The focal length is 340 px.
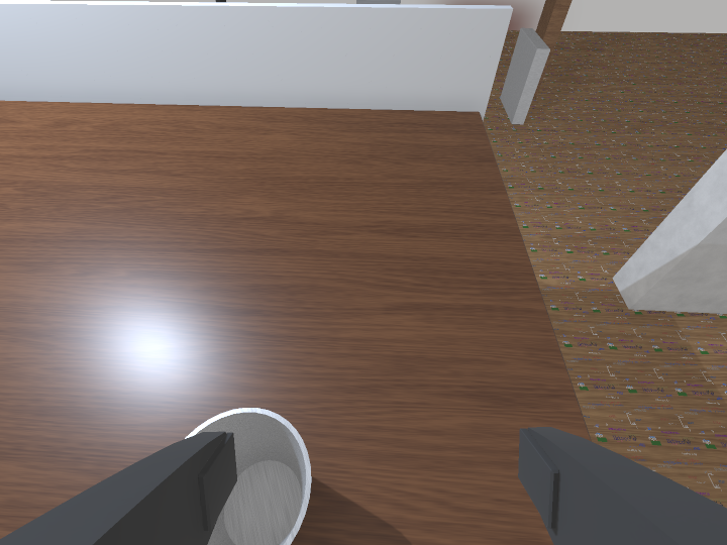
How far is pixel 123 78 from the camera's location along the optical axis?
2.108ft

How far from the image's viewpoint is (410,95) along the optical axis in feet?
2.082

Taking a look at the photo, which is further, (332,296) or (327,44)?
(327,44)

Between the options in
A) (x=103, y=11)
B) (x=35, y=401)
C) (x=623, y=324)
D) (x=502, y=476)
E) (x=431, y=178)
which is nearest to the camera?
(x=502, y=476)

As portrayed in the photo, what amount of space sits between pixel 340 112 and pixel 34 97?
24.33 inches

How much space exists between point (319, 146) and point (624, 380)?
1.310 meters

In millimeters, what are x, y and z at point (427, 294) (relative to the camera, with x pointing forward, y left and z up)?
(374, -70, -24)

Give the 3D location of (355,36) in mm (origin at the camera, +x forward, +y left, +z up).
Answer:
(568, 13, 394)

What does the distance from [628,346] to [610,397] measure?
245 millimetres

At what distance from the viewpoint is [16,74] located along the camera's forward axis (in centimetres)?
64.9

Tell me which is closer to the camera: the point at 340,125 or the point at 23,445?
the point at 23,445

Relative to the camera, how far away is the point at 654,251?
49.68 inches

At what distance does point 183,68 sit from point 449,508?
0.770 meters

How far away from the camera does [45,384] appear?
310 mm

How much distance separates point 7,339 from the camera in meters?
0.340

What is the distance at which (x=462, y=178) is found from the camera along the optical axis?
0.512 m

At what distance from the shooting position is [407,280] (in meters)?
0.386

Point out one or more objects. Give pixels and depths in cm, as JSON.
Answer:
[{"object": "cup", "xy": [263, 478], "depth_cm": 25.8}]
